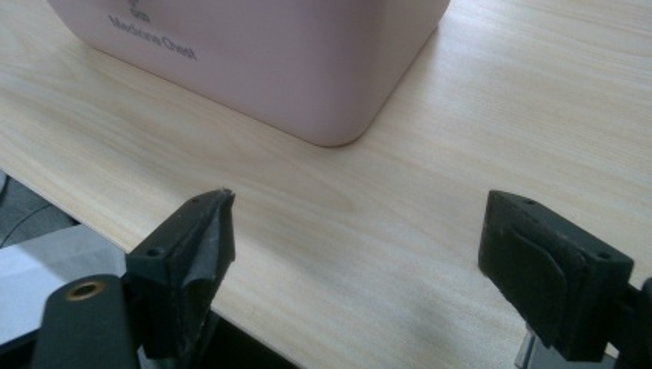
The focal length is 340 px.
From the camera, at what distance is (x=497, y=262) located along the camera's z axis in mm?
90

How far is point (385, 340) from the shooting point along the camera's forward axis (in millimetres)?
120

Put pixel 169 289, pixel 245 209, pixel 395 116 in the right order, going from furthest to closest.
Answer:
pixel 395 116, pixel 245 209, pixel 169 289

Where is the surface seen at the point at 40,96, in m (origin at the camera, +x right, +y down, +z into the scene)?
(-0.168, -0.052, 0.196)

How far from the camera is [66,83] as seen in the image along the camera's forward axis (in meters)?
0.201

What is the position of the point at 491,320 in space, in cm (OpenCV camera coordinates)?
(6.2, 5.1, 12.4)

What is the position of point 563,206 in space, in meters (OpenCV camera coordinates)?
(0.106, 0.010, 0.148)

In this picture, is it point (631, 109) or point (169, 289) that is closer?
point (169, 289)

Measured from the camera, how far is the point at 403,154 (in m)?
0.164

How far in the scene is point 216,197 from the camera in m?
0.088

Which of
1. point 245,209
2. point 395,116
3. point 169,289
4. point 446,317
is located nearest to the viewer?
point 169,289

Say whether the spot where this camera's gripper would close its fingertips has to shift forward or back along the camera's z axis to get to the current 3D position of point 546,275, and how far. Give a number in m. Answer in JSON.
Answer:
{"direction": "back", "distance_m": 0.039}

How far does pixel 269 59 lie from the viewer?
136 mm

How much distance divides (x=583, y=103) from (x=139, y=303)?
21.9cm

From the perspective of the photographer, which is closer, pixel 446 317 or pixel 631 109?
pixel 446 317

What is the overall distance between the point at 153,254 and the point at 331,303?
79 millimetres

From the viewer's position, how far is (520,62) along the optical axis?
0.643ft

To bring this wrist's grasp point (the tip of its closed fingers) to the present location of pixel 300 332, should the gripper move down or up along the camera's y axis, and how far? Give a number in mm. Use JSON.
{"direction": "down", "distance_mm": 48}

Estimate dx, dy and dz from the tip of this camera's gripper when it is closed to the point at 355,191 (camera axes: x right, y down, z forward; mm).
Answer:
(5, -3, 41)

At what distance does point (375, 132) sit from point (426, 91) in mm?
42

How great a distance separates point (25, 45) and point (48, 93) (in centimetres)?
5.9

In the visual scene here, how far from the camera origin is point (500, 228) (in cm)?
8.8

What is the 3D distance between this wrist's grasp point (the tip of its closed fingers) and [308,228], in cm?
3.9

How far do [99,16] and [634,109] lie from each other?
289 millimetres

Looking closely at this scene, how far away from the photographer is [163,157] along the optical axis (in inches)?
6.64

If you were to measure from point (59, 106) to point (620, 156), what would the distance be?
0.299 metres
